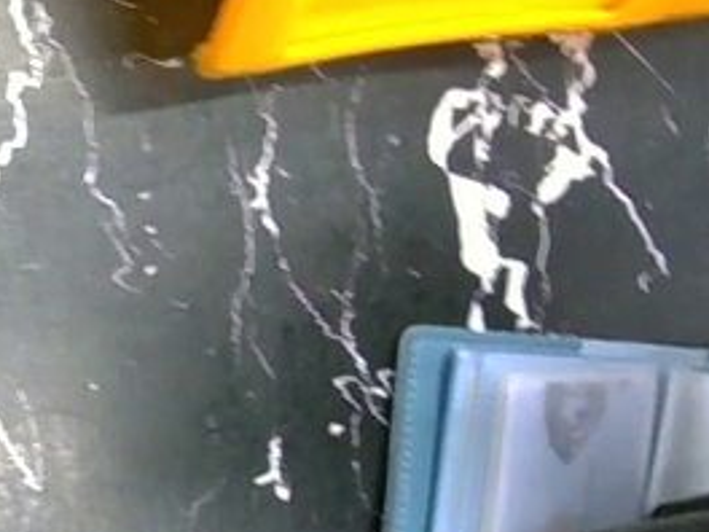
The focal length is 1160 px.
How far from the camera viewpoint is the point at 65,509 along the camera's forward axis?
256 mm

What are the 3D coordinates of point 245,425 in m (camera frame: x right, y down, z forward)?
(-0.026, 0.038, 0.283)

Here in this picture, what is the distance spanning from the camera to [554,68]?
13.16 inches

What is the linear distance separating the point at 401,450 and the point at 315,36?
10.9cm

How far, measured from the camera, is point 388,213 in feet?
1.001

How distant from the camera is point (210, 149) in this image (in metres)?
0.275

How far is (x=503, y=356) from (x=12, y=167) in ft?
0.451

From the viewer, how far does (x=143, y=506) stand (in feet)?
0.878

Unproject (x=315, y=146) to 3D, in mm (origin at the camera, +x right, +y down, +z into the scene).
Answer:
(-10, -28, 292)

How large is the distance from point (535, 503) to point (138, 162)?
0.457 ft

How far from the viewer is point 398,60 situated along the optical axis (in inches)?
12.01

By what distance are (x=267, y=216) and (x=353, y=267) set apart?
28 mm

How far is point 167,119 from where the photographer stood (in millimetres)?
268

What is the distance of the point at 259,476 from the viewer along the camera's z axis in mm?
286

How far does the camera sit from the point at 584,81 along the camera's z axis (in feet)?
1.119

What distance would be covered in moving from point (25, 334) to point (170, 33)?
75 mm

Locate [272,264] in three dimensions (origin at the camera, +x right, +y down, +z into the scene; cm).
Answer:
(-2.0, 0.0, 28.6)
